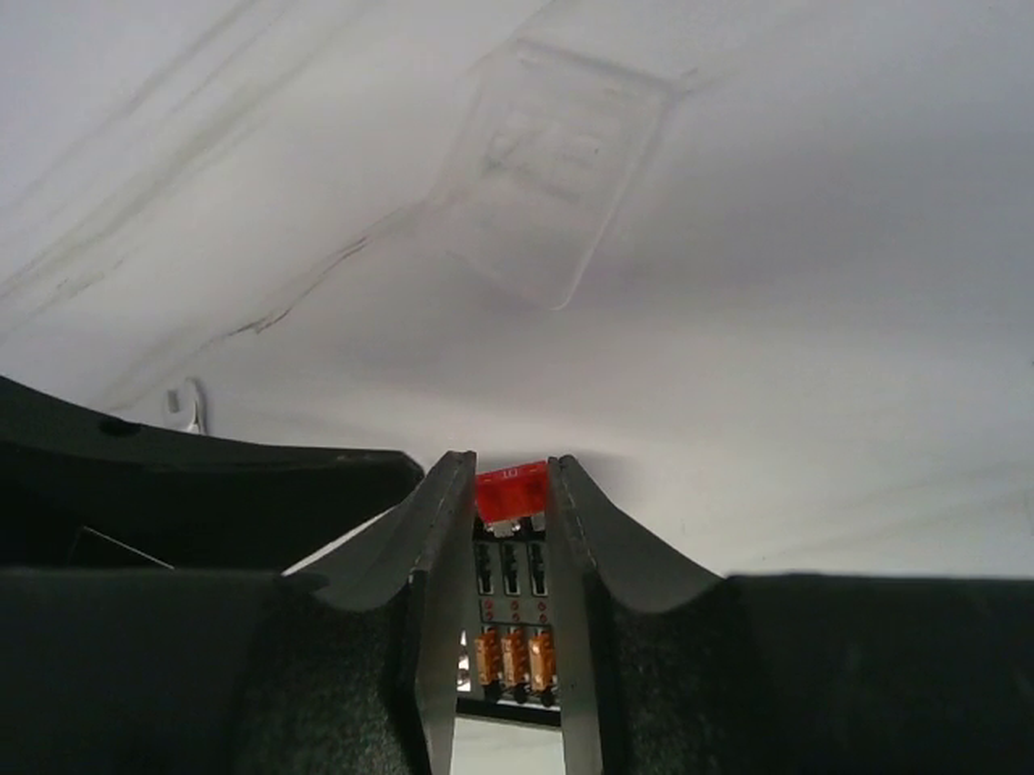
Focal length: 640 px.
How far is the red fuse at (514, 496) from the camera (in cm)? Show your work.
Physical size ≈ 1.2 cm
Opposite edges: (508, 468), (519, 518)
Size in the image = √((519 − 508)² + (518 − 468)²) = 51 px
Distance = focal length × physical size ÷ size in the image = 640 × 1.2 ÷ 51 = 15.1 cm
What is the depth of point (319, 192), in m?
0.342
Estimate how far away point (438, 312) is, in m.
0.304
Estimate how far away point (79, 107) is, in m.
0.452
